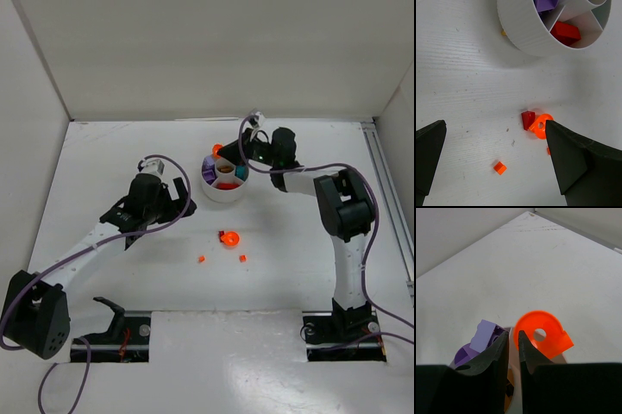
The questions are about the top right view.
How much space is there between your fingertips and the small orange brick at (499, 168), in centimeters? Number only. 15.4
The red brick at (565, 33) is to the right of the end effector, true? yes
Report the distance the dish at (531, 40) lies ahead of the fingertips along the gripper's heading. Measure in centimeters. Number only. 12.2
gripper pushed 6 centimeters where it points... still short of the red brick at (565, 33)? yes
